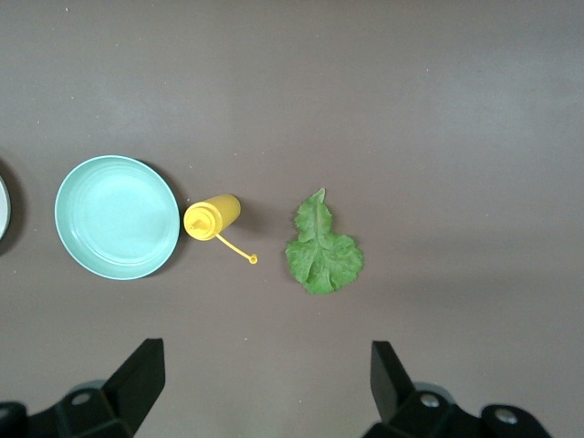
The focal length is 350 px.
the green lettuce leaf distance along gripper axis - 40cm
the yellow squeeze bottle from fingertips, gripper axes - left 8cm, then up 4cm, then forward 26cm
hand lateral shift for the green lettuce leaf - right 6cm
